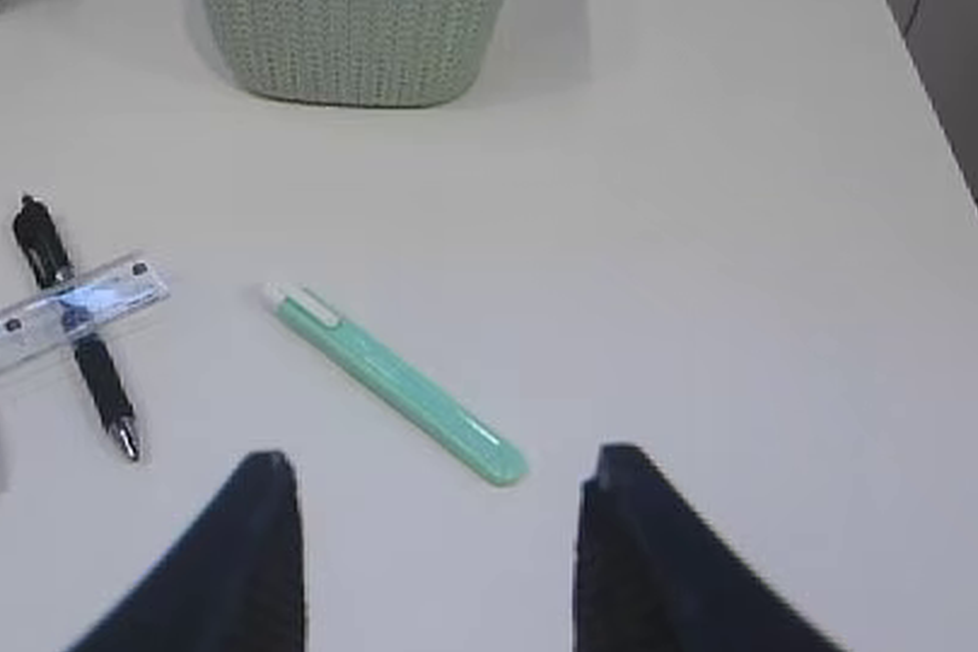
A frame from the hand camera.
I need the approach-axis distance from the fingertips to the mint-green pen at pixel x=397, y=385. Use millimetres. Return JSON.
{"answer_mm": 280}
